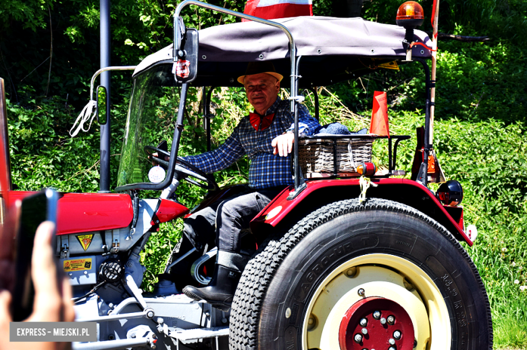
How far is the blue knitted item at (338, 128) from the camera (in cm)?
557.8
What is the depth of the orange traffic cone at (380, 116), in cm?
600.0
